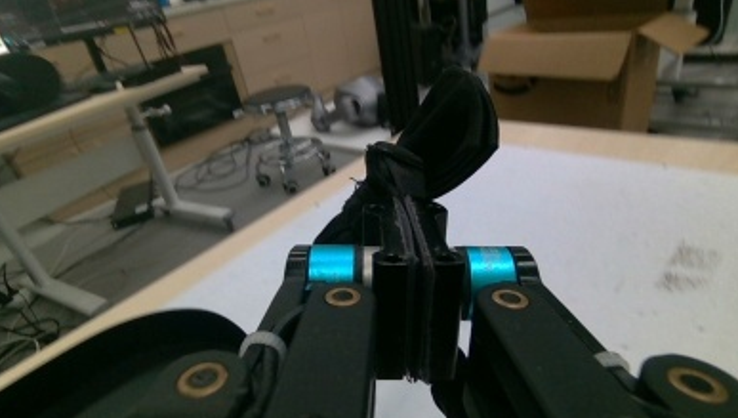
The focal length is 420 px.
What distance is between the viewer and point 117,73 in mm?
1456

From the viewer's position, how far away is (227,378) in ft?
0.178

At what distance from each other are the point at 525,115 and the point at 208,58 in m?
1.842

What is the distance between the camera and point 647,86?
1485mm

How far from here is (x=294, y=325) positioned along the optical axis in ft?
0.239

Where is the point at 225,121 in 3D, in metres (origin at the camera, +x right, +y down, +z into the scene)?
(-0.921, -0.564, 2.645)

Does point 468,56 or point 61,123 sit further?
point 468,56

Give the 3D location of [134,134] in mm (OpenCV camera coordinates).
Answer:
(-965, -306, 1678)

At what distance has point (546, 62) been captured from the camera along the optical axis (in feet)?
4.779

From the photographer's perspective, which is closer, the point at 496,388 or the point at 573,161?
the point at 496,388

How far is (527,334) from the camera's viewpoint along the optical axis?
0.205ft

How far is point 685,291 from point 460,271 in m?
0.239

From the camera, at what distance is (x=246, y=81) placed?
265.5 centimetres

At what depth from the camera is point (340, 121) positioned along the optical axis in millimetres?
2484

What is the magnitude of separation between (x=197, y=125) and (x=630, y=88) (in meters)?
2.238

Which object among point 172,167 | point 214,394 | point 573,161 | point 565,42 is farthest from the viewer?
point 172,167

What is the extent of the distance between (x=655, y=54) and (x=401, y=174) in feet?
5.645

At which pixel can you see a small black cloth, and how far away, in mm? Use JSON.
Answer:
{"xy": [447, 128], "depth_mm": 124}
